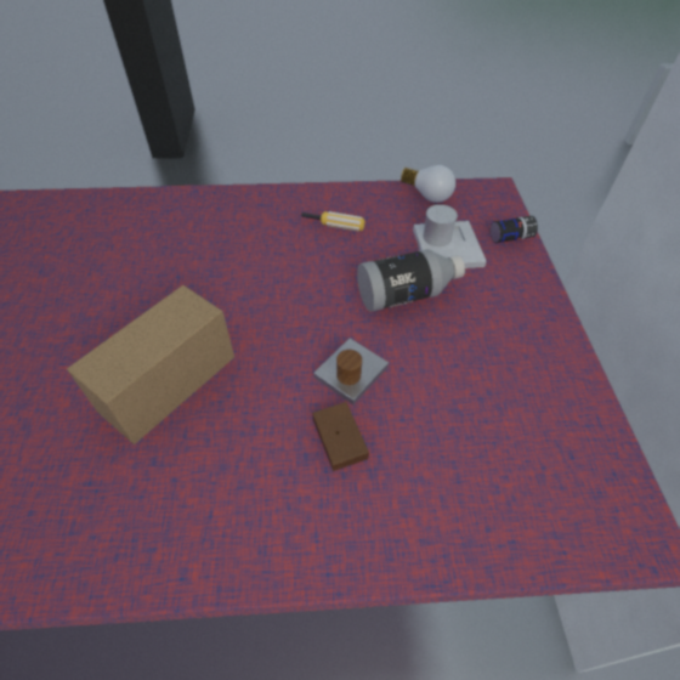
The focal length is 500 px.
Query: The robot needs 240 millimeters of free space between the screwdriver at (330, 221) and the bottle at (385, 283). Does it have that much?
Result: nope
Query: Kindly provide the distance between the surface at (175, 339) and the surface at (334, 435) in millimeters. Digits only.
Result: 197
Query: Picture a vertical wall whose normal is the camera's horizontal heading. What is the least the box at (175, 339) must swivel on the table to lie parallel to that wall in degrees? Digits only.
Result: 52
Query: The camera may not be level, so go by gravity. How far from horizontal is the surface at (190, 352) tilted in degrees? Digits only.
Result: 90
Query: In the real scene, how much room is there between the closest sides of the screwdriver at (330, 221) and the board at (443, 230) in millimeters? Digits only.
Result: 76
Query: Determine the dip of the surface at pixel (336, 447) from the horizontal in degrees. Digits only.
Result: 0
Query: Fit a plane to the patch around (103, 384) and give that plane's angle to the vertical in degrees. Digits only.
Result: 90
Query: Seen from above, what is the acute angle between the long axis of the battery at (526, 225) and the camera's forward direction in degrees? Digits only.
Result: 76
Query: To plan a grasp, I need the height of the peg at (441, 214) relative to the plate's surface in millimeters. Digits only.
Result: 43
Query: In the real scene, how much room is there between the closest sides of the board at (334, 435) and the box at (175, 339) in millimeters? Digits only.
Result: 133
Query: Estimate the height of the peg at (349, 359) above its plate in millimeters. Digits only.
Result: 30
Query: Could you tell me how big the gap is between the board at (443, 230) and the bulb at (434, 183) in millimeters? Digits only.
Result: 50
